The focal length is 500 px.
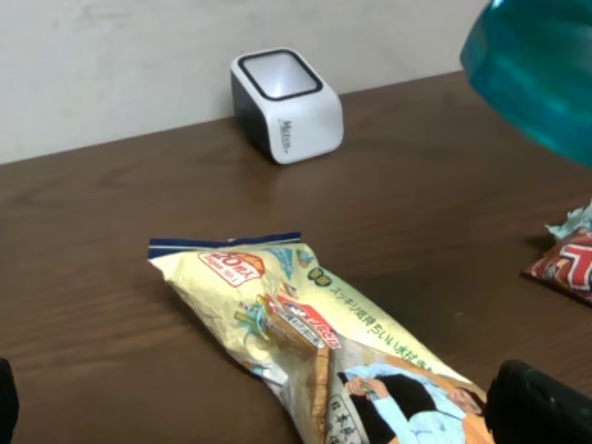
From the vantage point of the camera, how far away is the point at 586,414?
0.074 meters

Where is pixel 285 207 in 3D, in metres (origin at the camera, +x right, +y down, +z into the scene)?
(-0.011, -0.013, 0.453)

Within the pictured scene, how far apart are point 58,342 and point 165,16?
0.380 m

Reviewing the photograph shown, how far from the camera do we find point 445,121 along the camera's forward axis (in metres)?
0.607

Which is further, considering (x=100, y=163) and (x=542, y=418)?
(x=100, y=163)

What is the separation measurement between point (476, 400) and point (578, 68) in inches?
6.59

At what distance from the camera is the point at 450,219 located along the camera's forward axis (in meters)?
0.435

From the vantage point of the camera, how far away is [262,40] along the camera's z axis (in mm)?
600

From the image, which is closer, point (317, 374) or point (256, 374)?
point (317, 374)

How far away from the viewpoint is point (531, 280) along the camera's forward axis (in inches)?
14.60

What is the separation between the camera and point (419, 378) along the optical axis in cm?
23.1

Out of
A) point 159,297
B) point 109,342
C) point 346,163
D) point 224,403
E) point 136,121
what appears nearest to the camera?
point 224,403

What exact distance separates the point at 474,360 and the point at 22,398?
0.272m

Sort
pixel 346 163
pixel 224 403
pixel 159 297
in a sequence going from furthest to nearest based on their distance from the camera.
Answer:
pixel 346 163
pixel 159 297
pixel 224 403

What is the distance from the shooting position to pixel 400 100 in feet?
2.188

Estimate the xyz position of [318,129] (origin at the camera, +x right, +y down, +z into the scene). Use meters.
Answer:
(0.022, -0.095, 0.512)

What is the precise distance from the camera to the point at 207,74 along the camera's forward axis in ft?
1.937

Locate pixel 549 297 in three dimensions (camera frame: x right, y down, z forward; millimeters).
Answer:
(172, 51, 356)

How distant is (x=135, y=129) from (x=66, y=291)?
0.916 ft

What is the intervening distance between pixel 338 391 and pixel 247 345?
0.288 ft

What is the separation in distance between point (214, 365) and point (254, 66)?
0.344 metres

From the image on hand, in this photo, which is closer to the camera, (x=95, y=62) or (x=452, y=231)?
(x=452, y=231)

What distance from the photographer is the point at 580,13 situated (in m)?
0.132
